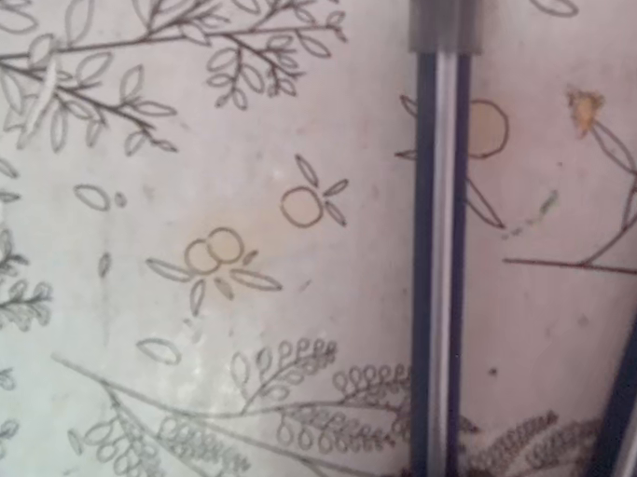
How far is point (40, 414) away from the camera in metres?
0.11

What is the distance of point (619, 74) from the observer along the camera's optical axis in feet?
0.26

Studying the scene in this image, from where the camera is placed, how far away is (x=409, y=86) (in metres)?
0.09

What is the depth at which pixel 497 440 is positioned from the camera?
0.10 metres

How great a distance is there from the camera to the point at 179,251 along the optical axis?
0.327 feet

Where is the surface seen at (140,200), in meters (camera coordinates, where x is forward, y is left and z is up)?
(0.099, 0.025, 0.006)

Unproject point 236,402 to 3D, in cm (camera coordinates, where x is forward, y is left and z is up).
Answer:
(10.4, 1.1, -2.3)

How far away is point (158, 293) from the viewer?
0.10 meters

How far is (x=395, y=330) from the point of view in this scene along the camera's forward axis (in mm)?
96

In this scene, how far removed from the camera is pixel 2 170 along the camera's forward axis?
0.334 ft

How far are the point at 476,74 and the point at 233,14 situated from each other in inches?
1.38

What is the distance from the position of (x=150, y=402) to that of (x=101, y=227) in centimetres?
2.7

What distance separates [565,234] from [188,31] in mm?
60

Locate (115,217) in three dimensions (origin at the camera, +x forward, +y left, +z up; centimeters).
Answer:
(10.0, 2.9, 0.4)

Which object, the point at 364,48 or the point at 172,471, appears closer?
the point at 364,48

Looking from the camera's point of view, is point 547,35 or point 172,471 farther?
point 172,471

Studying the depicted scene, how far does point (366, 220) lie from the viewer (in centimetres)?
9.3

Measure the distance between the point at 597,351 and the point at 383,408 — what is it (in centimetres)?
3.3

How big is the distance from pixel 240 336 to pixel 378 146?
35mm

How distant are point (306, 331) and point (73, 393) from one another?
38 millimetres
